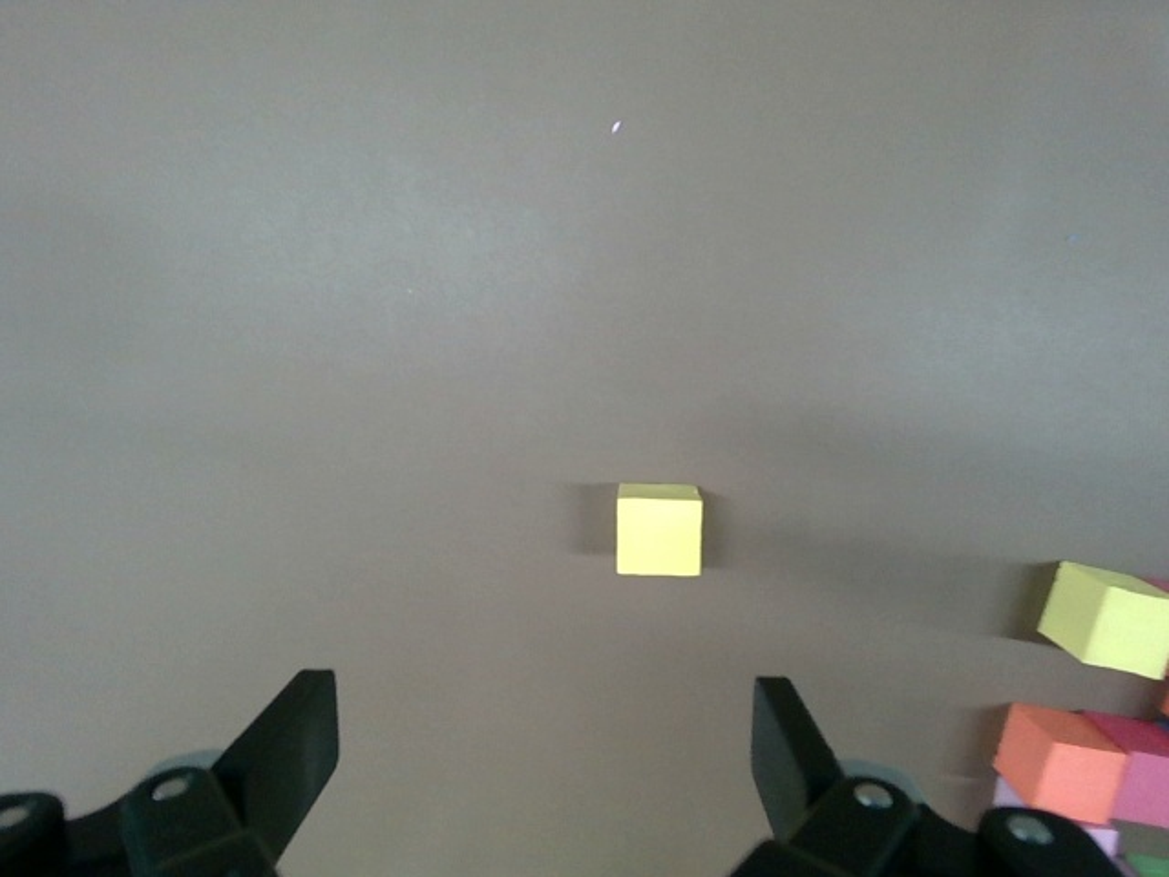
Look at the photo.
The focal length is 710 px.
- the small yellow matte foam cube near (660, 516) broader than 0.036 metres
Return a boolean.
- true
- Can you tell how far the yellow block near (1105, 616) is from the camera? I need it in m.
- 0.523 metres
- Tell me how far into the scene the red block near (1065, 768) sits, measured from the camera. I need it in m.
- 0.549 metres
- Give me the range from the camera to the small yellow matte foam cube near (660, 516). I need it in m.
- 0.531 metres
